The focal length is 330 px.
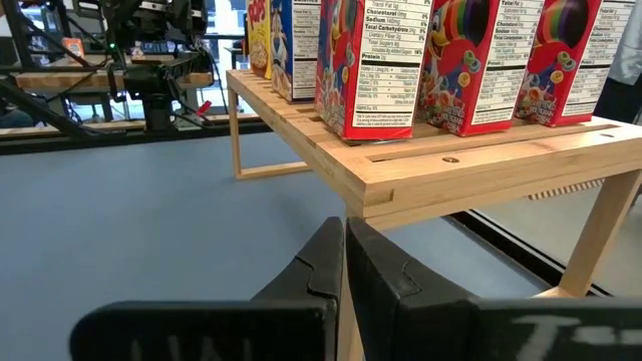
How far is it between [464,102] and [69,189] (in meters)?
0.488

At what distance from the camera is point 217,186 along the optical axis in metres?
0.461

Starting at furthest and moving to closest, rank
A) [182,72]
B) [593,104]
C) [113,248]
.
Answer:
1. [182,72]
2. [113,248]
3. [593,104]

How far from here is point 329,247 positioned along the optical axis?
0.080m

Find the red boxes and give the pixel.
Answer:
[471, 60]

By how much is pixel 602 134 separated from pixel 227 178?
1.386 feet

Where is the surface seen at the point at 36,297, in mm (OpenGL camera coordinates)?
(-231, -98, -263)

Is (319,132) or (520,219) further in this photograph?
(520,219)

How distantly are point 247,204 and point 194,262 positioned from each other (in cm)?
11.9

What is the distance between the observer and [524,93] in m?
0.251

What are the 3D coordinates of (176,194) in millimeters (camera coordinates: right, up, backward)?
(-192, -21, -435)

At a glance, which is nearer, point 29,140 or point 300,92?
point 300,92

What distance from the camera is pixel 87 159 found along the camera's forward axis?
526mm

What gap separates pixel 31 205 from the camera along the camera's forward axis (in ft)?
1.290

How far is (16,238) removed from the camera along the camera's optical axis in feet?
1.092

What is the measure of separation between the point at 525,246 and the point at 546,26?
0.777ft

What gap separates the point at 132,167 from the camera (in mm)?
504

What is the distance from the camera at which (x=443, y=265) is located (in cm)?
34.6
